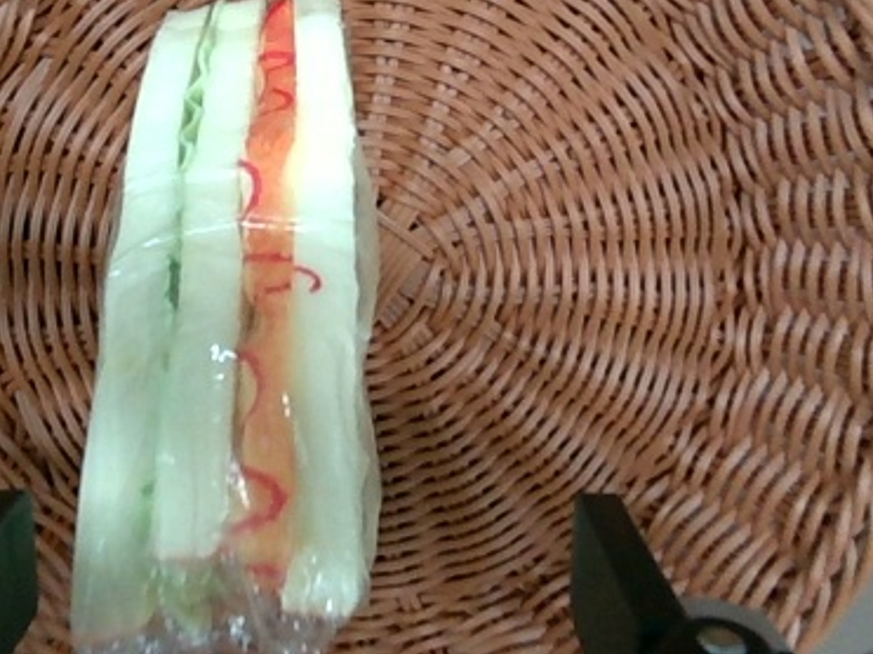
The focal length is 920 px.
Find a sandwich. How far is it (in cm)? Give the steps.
Location: (234, 361)
Edges: (99, 346), (364, 363)
Size in pixels = √((364 - 99)² + (363 - 346)²) = 266 px
Actual size ≈ 5.0 cm
Depth = focal length × actual size / size in pixels = 920 × 5.0 / 266 = 17.3 cm
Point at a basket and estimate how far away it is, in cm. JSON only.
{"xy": [655, 229], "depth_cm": 26.1}
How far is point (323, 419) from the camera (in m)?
0.162
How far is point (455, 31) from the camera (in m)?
0.252
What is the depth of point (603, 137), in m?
0.256
